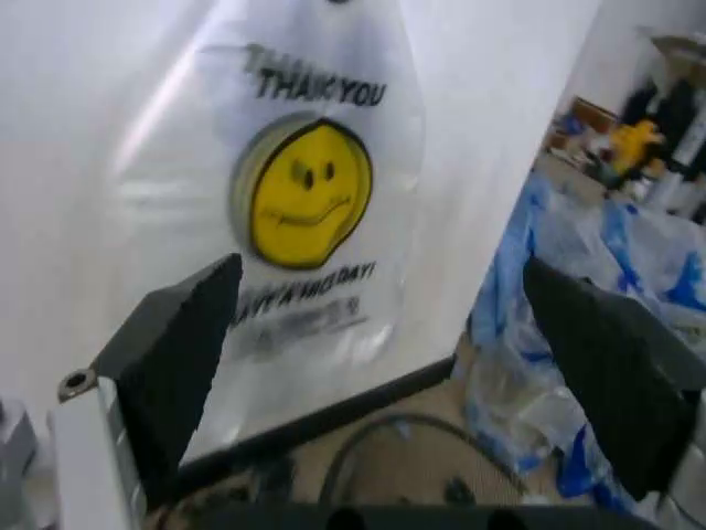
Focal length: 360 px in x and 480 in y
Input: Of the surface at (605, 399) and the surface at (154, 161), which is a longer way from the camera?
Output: surface at (154, 161)
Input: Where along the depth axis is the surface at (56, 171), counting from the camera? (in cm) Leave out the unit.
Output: 26.3
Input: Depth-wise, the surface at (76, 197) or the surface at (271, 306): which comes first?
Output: surface at (76, 197)
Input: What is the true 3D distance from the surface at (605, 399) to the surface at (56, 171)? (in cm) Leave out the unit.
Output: 34.1
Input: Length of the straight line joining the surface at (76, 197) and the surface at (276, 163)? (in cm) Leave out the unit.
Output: 15.5
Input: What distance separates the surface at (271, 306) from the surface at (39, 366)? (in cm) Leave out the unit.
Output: 20.6
